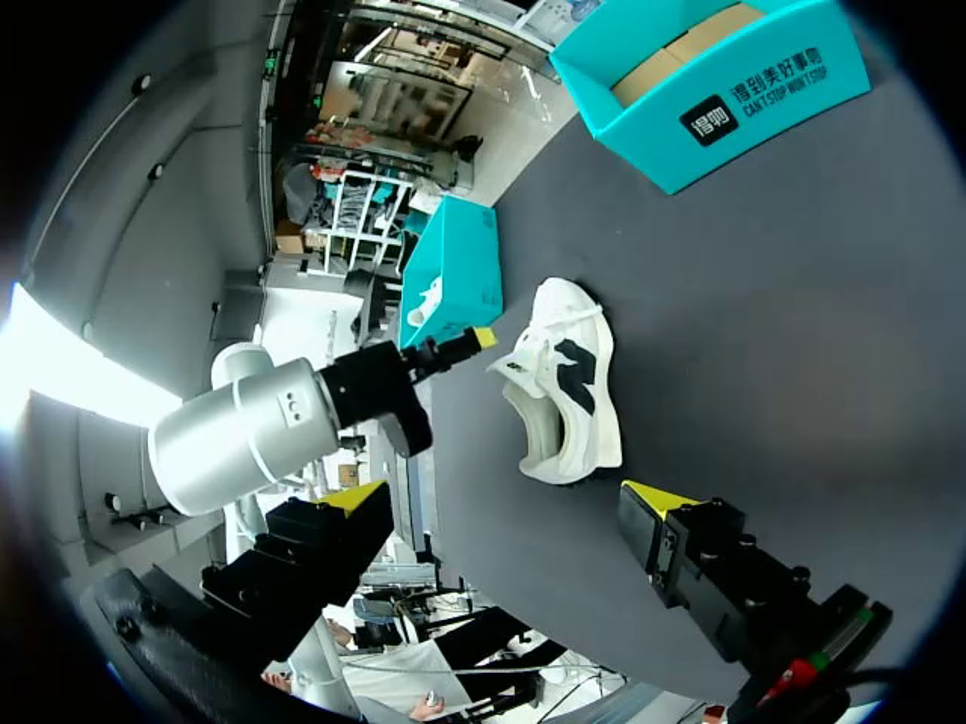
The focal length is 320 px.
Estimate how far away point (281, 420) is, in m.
0.203
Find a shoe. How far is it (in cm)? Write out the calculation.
Position in the image: (554, 370)
Edges: (506, 397), (608, 365)
Apparent size = sqrt((608 - 506)^2 + (397 - 365)^2) = 107 px
True size ≈ 13.8 cm
Distance = focal length * true size / apparent size = 320 * 13.8 / 107 = 41.3 cm
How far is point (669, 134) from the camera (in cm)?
22.5
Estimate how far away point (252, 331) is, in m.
3.835
